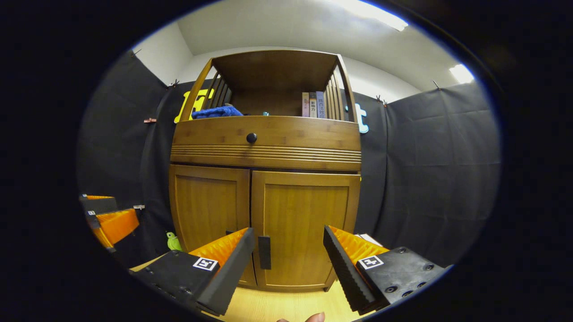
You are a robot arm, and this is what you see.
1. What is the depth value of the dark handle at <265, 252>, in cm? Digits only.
30.8
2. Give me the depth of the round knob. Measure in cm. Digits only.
31.8
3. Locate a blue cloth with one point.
<217, 112>
